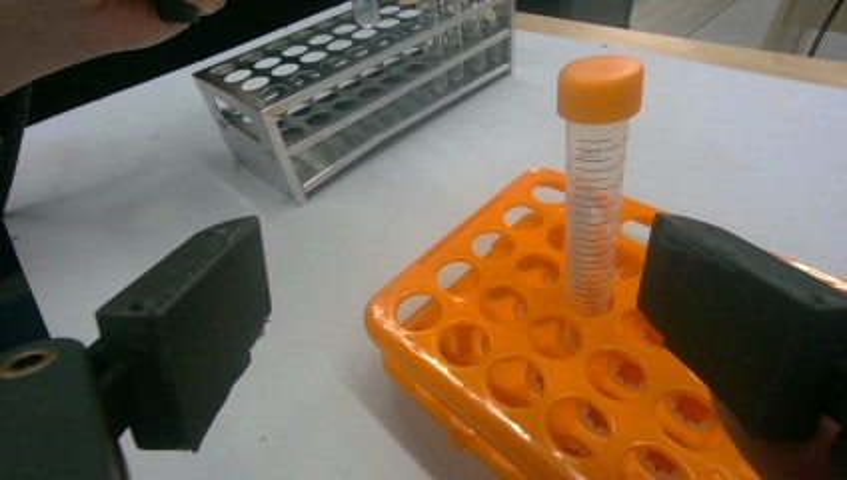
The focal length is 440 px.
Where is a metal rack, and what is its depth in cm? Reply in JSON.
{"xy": [294, 137], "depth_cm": 28.3}
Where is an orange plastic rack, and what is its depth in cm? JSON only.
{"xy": [556, 391], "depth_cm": 13.6}
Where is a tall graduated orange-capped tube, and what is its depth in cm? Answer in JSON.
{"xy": [602, 81], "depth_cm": 10.7}
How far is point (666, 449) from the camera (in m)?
0.12
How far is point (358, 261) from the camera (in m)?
0.26
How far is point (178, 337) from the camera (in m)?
0.07
